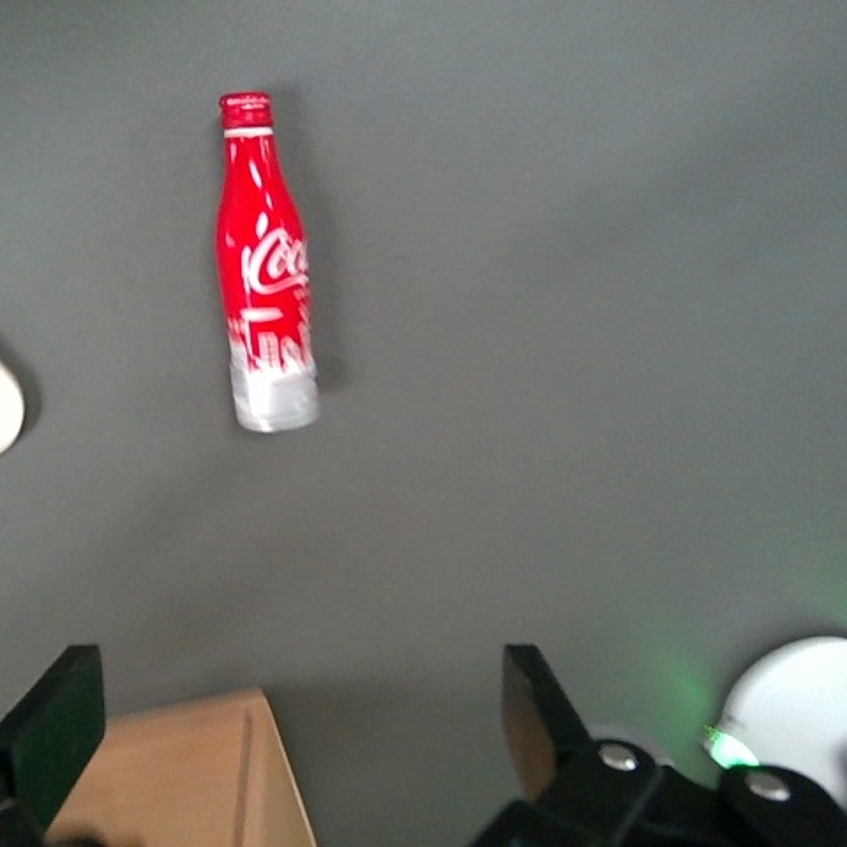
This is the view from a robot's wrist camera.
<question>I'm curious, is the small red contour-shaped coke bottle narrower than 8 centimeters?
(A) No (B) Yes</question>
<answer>(B) Yes</answer>
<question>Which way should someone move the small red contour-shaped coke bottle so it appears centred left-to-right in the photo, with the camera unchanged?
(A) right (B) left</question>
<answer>(A) right</answer>
